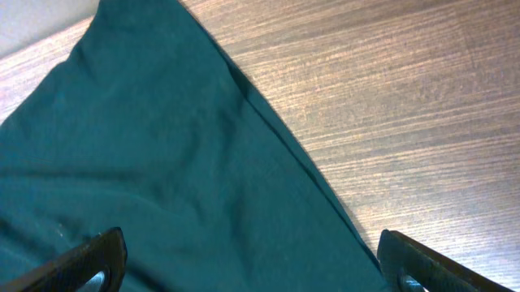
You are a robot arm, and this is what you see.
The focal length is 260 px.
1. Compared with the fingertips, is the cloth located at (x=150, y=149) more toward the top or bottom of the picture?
top
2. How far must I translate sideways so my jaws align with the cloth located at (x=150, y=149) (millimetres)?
left 120
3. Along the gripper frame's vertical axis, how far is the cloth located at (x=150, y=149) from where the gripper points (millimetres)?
down 55
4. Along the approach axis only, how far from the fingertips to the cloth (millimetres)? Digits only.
191
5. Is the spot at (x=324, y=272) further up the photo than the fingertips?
no
